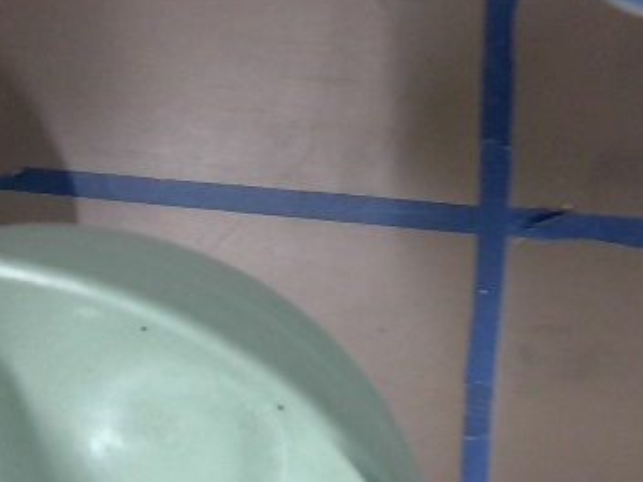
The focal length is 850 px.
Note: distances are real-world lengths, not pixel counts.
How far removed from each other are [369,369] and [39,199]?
0.456 ft

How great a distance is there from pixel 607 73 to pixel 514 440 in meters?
0.132

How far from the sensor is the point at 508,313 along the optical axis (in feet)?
0.935

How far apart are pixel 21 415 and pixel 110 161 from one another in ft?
0.458

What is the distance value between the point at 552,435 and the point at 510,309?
0.166 ft

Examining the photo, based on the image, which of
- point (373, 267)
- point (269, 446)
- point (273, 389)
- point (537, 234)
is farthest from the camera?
point (373, 267)

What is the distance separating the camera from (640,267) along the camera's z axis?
266 millimetres

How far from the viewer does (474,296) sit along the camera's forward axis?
28.7cm

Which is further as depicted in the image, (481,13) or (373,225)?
(373,225)

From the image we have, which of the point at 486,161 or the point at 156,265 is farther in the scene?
the point at 486,161

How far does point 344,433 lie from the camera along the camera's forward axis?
12.2 centimetres

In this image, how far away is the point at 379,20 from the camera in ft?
0.873

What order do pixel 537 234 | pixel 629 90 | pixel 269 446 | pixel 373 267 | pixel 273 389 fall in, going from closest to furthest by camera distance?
pixel 273 389 → pixel 269 446 → pixel 629 90 → pixel 537 234 → pixel 373 267

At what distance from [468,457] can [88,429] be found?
0.162 meters

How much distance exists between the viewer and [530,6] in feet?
0.824

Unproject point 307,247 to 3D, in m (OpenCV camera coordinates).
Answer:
(-0.005, 0.002, 0.299)

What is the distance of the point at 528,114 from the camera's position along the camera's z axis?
0.261 m

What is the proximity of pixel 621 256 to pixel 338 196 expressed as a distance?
95mm

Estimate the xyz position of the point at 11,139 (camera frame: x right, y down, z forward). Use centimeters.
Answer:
(-11.3, -3.7, 32.0)

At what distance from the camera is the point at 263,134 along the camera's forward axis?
0.290 metres

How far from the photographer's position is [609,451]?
29.0 centimetres

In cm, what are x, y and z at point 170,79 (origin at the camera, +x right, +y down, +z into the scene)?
(-5.1, -5.4, 29.3)

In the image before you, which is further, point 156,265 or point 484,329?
point 484,329
